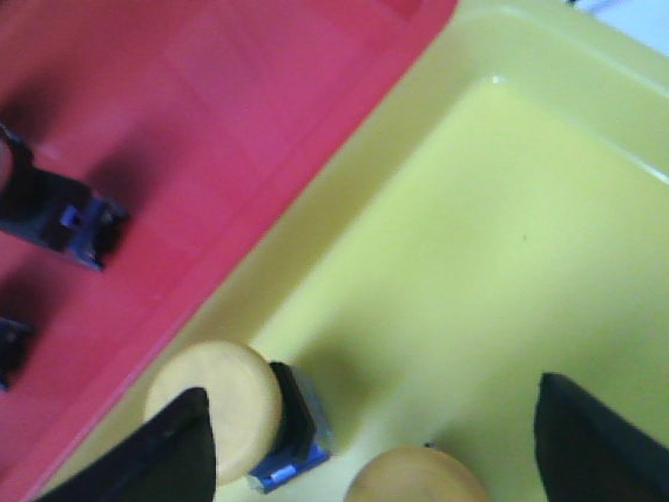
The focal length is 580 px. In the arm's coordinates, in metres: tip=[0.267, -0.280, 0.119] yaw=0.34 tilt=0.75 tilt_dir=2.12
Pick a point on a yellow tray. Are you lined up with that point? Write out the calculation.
Yellow tray: pixel (532, 214)
Where the gripper would land if lowered vertically: (412, 442)
Gap right in the image ≈ 0.044 m
Gap up in the image ≈ 0.092 m
Image right, in the arm's axes = (cos(yaw), sin(yaw)) = (cos(0.34), sin(0.34)) = (0.943, 0.333)
Image up, in the arm's axes = (-sin(yaw), cos(yaw)) = (-0.333, 0.943)
Move = gap right * image right + gap up * image up = 0.044 * (0.943, 0.333) + 0.092 * (-0.333, 0.943) = (0.011, 0.101) m
Target = tip + move = (0.267, -0.280) + (0.011, 0.101) = (0.278, -0.179) m
Distance to move = sqrt(0.011^2 + 0.101^2) = 0.102 m
Lined up (within 0.02 m)? 0.102 >= 0.02, so no
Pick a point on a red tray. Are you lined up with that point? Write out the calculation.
Red tray: pixel (198, 110)
Where the gripper would land if lowered vertically: (412, 442)
Gap right in the image ≈ -0.105 m
Gap up in the image ≈ 0.162 m
Image right, in the arm's axes = (cos(yaw), sin(yaw)) = (cos(0.34), sin(0.34)) = (0.943, 0.333)
Image up, in the arm's axes = (-sin(yaw), cos(yaw)) = (-0.333, 0.943)
Move = gap right * image right + gap up * image up = -0.105 * (0.943, 0.333) + 0.162 * (-0.333, 0.943) = (-0.153, 0.118) m
Target = tip + move = (0.267, -0.280) + (-0.153, 0.118) = (0.114, -0.162) m
Distance to move = sqrt((-0.153)^2 + 0.118^2) = 0.193 m
Lined up (within 0.02 m)? 0.193 >= 0.02, so no
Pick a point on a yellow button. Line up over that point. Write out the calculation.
Yellow button: pixel (240, 381)
Where the gripper would land if lowered vertically: (412, 442)
Gap right in the image ≈ -0.045 m
Gap up in the image ≈ 0.016 m
Image right, in the arm's axes = (cos(yaw), sin(yaw)) = (cos(0.34), sin(0.34)) = (0.943, 0.333)
Image up, in the arm's axes = (-sin(yaw), cos(yaw)) = (-0.333, 0.943)
Move = gap right * image right + gap up * image up = -0.045 * (0.943, 0.333) + 0.016 * (-0.333, 0.943) = (-0.048, 0.000) m
Target = tip + move = (0.267, -0.280) + (-0.048, 0.000) = (0.219, -0.280) m
Distance to move = sqrt((-0.048)^2 + 0.000^2) = 0.048 m
Lined up before moving (within 0.02 m)? 0.048 >= 0.02, so no
